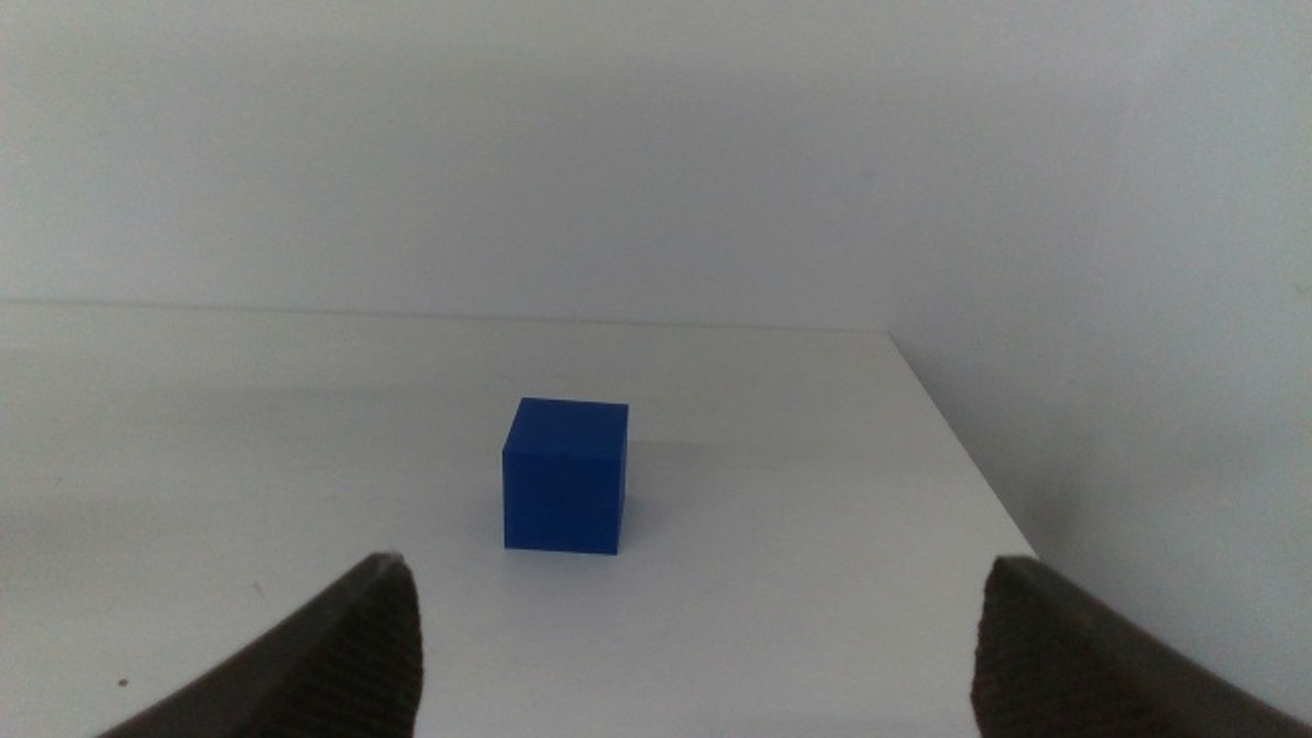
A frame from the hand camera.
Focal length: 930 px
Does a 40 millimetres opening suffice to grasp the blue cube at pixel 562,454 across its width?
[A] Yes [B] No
[B] No

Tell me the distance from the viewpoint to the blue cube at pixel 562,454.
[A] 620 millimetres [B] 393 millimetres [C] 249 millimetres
[B] 393 millimetres

